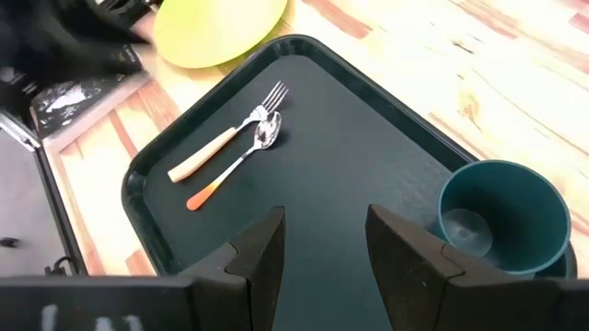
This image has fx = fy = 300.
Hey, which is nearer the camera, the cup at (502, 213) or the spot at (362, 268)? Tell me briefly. Pretty sure it's the cup at (502, 213).
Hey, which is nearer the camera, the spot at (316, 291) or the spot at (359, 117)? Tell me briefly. Pretty sure it's the spot at (316, 291).
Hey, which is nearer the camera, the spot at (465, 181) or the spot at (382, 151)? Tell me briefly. Pretty sure it's the spot at (465, 181).
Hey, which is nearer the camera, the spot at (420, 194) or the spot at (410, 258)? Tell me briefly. Pretty sure it's the spot at (410, 258).
